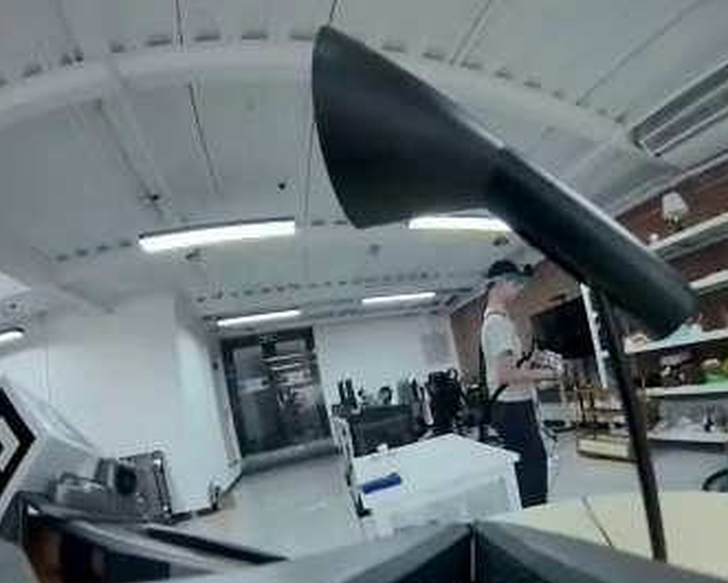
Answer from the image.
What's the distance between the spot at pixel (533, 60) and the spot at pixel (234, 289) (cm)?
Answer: 442 centimetres or so.
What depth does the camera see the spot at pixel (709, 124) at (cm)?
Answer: I'd estimate 154 centimetres.
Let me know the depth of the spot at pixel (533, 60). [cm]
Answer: Its depth is about 174 centimetres.
